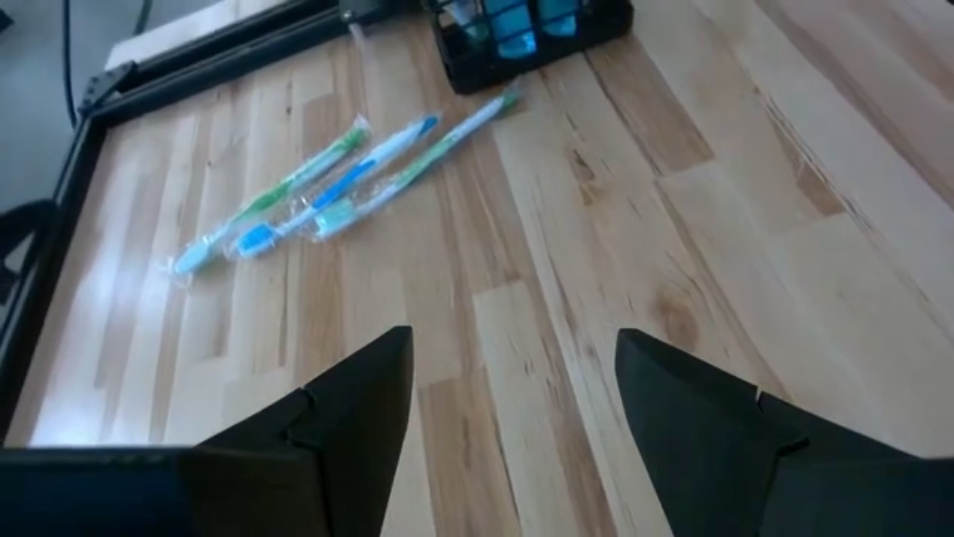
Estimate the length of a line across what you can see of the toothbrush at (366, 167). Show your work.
Physical size ≈ 18.7 cm
Endpoints: (236, 254), (437, 121)
Apparent size = sqrt((437 - 236)^2 + (254 - 121)^2) = 241 px
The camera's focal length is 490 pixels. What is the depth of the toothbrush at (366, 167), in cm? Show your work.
Depth = focal length * physical size / apparent size = 490 * 18.7 / 241 = 38.0 cm
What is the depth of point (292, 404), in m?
0.070
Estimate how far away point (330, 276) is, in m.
0.347
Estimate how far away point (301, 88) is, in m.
0.471
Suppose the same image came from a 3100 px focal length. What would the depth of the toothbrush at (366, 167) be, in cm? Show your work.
Depth = focal length * physical size / apparent size = 3100 * 18.7 / 241 = 240.5 cm
